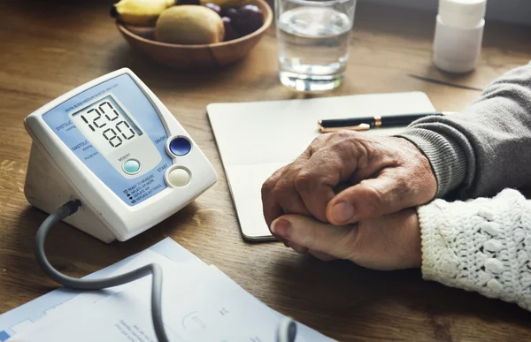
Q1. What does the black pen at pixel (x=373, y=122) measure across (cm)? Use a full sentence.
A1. The black pen at pixel (x=373, y=122) is roughly 0.9cm across.

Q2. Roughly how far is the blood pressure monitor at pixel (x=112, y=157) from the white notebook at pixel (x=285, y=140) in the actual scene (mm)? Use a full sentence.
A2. The vector from the blood pressure monitor at pixel (x=112, y=157) to the white notebook at pixel (x=285, y=140) has a length of 173mm.

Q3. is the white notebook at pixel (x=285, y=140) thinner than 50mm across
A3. Nope

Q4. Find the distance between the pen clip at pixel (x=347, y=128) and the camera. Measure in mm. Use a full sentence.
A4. The depth of the pen clip at pixel (x=347, y=128) is 925mm.

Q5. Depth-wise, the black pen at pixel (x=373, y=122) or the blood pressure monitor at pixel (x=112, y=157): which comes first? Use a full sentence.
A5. Comparing the black pen at pixel (x=373, y=122) and the blood pressure monitor at pixel (x=112, y=157), the smaller distance from the camera belongs to the blood pressure monitor.

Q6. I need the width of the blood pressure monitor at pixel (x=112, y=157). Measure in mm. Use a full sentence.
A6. In reality, the blood pressure monitor at pixel (x=112, y=157) is 123mm wide.

